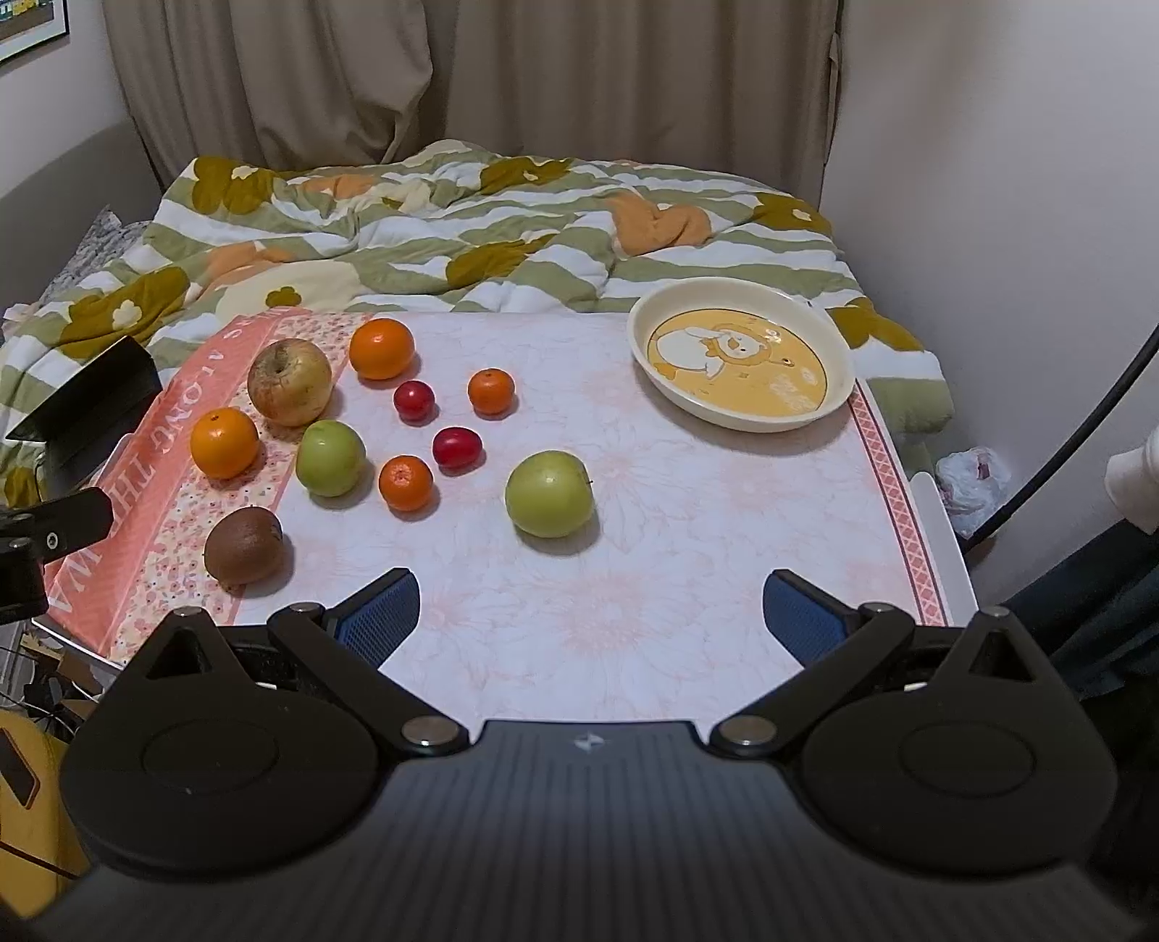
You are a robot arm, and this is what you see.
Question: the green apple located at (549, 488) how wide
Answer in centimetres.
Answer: Around 5.2 centimeters across.

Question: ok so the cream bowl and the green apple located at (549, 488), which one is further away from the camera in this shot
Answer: The cream bowl is the farther one.

